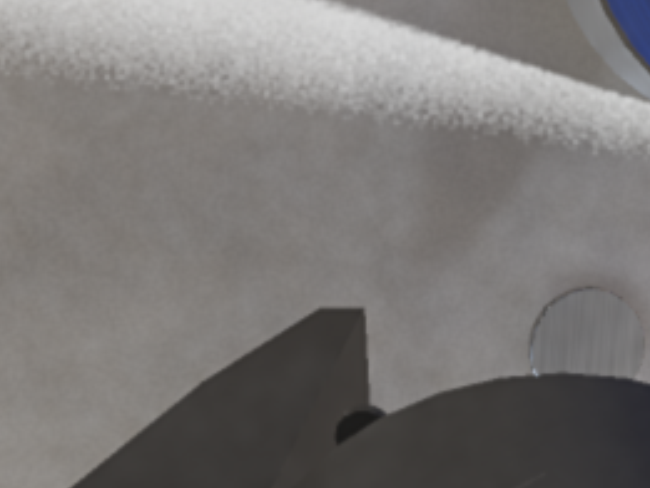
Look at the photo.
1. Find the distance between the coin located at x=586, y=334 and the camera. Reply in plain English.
Roughly 0.193 m from the viewpoint.
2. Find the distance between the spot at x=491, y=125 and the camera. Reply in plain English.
Roughly 0.189 m from the viewpoint.
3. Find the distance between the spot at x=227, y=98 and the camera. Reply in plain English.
Roughly 0.184 m from the viewpoint.
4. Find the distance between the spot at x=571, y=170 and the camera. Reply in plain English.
Roughly 0.191 m from the viewpoint.
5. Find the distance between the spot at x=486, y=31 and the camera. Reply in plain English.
Roughly 0.186 m from the viewpoint.
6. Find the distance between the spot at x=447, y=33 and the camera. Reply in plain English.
Roughly 0.186 m from the viewpoint.
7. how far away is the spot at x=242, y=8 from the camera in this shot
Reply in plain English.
It's 0.182 m away.
